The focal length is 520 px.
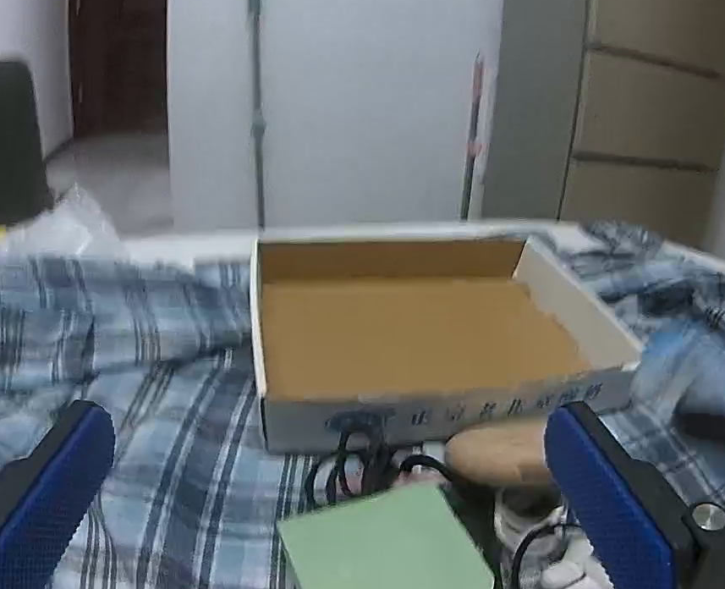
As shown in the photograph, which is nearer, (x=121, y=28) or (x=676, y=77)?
(x=676, y=77)

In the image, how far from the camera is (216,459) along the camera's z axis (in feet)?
0.85

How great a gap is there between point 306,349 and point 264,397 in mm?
103

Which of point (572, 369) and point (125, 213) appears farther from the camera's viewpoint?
point (125, 213)

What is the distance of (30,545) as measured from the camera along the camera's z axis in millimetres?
66

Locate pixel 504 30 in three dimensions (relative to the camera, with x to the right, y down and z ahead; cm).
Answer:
(42.1, -75.1, 132.1)

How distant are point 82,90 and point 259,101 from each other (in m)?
2.98

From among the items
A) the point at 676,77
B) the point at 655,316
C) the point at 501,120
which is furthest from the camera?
the point at 501,120

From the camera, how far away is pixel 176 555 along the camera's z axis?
191mm

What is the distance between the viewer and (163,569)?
7.06 inches

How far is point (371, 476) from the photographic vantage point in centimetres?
23.7

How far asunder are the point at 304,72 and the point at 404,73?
284 mm

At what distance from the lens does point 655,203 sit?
45.84 inches

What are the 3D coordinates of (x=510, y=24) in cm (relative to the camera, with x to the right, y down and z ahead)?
(42.7, -74.4, 127.6)

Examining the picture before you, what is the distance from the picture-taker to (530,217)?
1.31 m

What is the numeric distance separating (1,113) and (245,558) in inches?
37.86

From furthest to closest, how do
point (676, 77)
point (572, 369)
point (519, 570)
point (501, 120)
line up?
1. point (501, 120)
2. point (676, 77)
3. point (572, 369)
4. point (519, 570)

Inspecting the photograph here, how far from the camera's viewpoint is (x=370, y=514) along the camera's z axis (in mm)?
201

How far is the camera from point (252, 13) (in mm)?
1194

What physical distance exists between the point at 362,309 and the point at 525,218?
1.05m

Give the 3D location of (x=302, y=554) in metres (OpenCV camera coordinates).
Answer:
(-0.022, 0.101, 0.183)

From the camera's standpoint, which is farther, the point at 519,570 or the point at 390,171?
the point at 390,171

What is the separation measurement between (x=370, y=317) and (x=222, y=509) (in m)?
0.19
